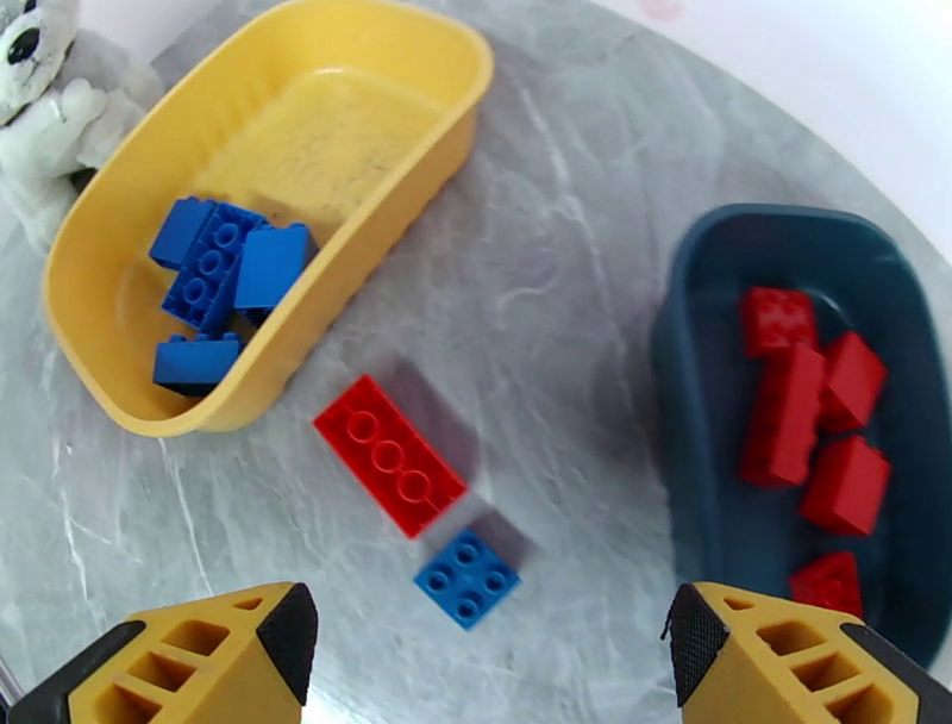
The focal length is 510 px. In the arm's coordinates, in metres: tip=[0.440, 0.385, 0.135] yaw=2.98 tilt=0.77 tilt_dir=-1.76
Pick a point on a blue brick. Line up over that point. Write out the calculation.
Blue brick: pixel (468, 579)
Going straight down, the gripper lands at: (488, 565)
Error right in the picture ≈ -0.008 m
Error up in the picture ≈ -0.005 m
Picture right, in the arm's axes = (cos(yaw), sin(yaw)) = (cos(2.98), sin(2.98)) = (-0.987, 0.161)
Picture up, in the arm's axes = (-sin(yaw), cos(yaw)) = (-0.161, -0.987)
Move = error right × picture right + error up × picture up = -0.008 × (-0.987, 0.161) + (-0.005) × (-0.161, -0.987) = (0.009, 0.004) m
Goal = tip + move = (0.440, 0.385) + (0.009, 0.004) = (0.449, 0.389) m
Length of the move = √(0.009² + 0.004²) = 0.010 m
Lined up to begin with (within 0.02 m)? 0.010 < 0.02, so yes
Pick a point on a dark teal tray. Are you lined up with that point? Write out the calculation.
Dark teal tray: pixel (741, 534)
Going straight down, the gripper lands at: (488, 565)
Error right in the picture ≈ 0.122 m
Error up in the picture ≈ 0.003 m
Picture right, in the arm's axes = (cos(yaw), sin(yaw)) = (cos(2.98), sin(2.98)) = (-0.987, 0.161)
Picture up, in the arm's axes = (-sin(yaw), cos(yaw)) = (-0.161, -0.987)
Move = error right × picture right + error up × picture up = 0.122 × (-0.987, 0.161) + 0.003 × (-0.161, -0.987) = (-0.121, 0.017) m
Goal = tip + move = (0.440, 0.385) + (-0.121, 0.017) = (0.319, 0.402) m
Length of the move = √((-0.121)² + 0.017²) = 0.122 m
Lined up (within 0.02 m)? 0.122 ≥ 0.02, so no
